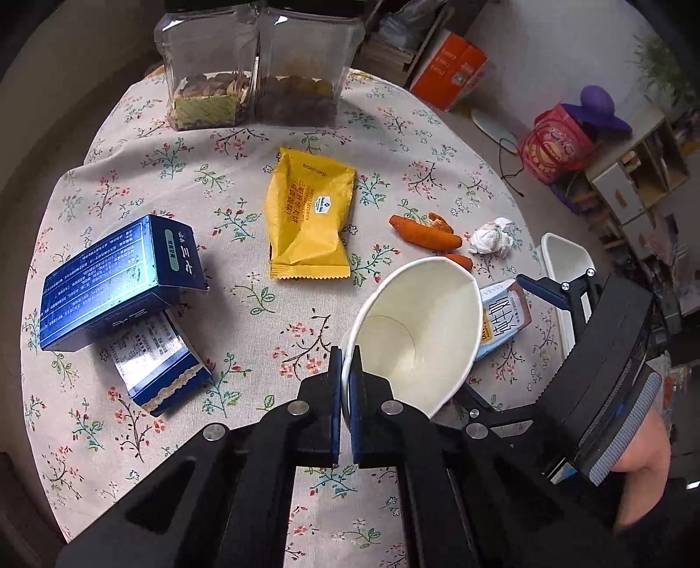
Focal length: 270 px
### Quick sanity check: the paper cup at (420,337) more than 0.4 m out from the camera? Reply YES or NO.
NO

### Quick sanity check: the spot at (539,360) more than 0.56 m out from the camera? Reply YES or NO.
NO

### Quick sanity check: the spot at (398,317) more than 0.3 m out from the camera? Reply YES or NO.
NO

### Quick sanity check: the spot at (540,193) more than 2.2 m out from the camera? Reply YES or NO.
NO

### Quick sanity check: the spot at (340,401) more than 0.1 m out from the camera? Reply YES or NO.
NO

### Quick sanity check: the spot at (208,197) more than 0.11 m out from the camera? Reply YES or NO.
YES

